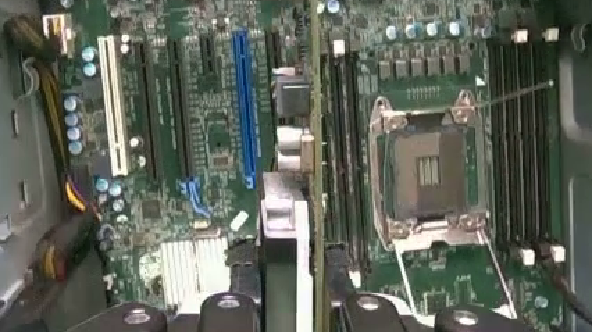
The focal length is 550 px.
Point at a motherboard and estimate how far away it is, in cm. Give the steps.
Location: (186, 70)
Opposite edges: (67, 135), (556, 119)
Apparent span = sqrt((556 - 67)^2 + (135 - 119)^2) = 489 px
Physical span ≈ 31.8 cm
Depth = focal length * physical span / apparent span = 550 * 31.8 / 489 = 35.8 cm
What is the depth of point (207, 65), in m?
0.34
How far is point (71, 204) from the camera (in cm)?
32.0
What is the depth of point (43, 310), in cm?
24.6
